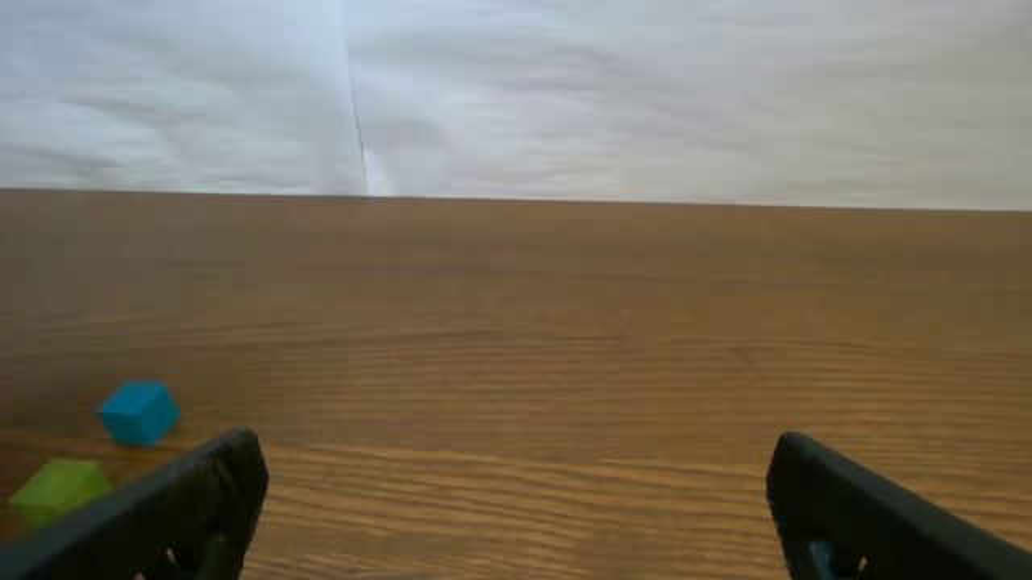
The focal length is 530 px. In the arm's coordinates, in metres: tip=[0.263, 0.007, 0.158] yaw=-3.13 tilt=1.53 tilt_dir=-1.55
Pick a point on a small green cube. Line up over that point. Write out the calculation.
Small green cube: at (70, 482)
Spot straight below the gripper: below the picture
Error right in the picture ≈ -0.228 m
Error up in the picture ≈ 0.105 m
Picture right, in the arm's axes = (cos(yaw), sin(yaw)) = (cos(-3.13), sin(-3.13)) = (-1.000, -0.012)
Picture up, in the arm's axes = (-sin(yaw), cos(yaw)) = (0.012, -1.000)
Move = error right × picture right + error up × picture up = -0.228 × (-1.000, -0.012) + 0.105 × (0.012, -1.000) = (0.229, -0.102) m
New position = tip + move = (0.263, 0.007) + (0.229, -0.102) = (0.492, -0.095) m
Distance to move = √(0.229² + (-0.102)²) = 0.251 m
Lined up before moving (within 0.02 m)? 0.251 ≥ 0.02, so no
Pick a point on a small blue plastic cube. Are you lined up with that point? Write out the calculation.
Small blue plastic cube: at (137, 411)
Spot straight below the gripper: below the picture
Error right in the picture ≈ -0.228 m
Error up in the picture ≈ 0.158 m
Picture right, in the arm's axes = (cos(yaw), sin(yaw)) = (cos(-3.13), sin(-3.13)) = (-1.000, -0.012)
Picture up, in the arm's axes = (-sin(yaw), cos(yaw)) = (0.012, -1.000)
Move = error right × picture right + error up × picture up = -0.228 × (-1.000, -0.012) + 0.158 × (0.012, -1.000) = (0.230, -0.155) m
New position = tip + move = (0.263, 0.007) + (0.230, -0.155) = (0.493, -0.148) m
Distance to move = √(0.230² + (-0.155)²) = 0.277 m
Lined up (within 0.02 m)? 0.277 ≥ 0.02, so no
